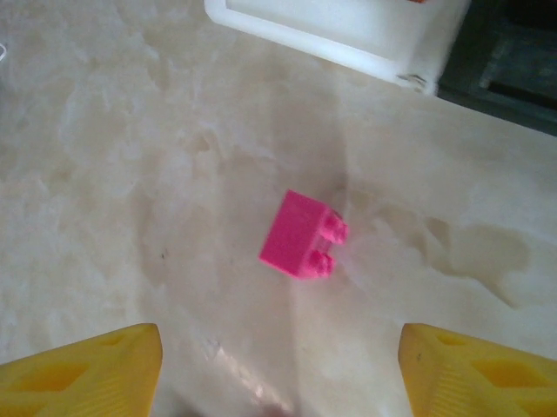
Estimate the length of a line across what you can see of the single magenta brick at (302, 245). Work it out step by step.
True span ~ 3.1 cm
Edges: (290, 275), (321, 203)
Apparent span = sqrt((321 - 290)**2 + (275 - 203)**2) = 78 px
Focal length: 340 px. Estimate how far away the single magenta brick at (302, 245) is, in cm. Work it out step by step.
Distance from the camera = focal length * true span / apparent span = 340 * 3.1 / 78 = 13.5 cm
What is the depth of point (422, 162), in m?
0.15
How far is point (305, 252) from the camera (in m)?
0.13
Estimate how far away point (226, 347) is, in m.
0.17
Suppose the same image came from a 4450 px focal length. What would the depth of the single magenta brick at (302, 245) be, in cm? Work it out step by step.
Distance from the camera = focal length * true span / apparent span = 4450 * 3.1 / 78 = 176.9 cm
